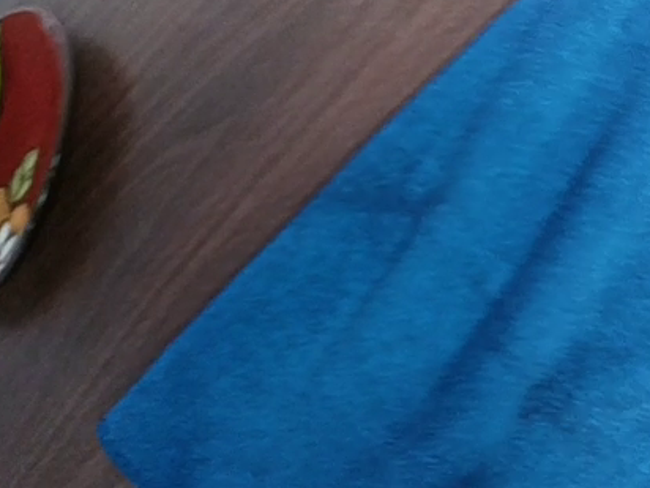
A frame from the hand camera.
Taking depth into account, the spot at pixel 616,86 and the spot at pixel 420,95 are 5.7 centimetres apart.
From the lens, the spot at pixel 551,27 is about 13.8 centimetres away.
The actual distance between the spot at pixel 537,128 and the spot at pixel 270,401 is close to 10.8 centimetres.
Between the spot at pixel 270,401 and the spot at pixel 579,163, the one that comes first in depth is the spot at pixel 579,163.
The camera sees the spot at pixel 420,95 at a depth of 14.9 centimetres.
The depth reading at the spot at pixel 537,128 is 13.4 centimetres.
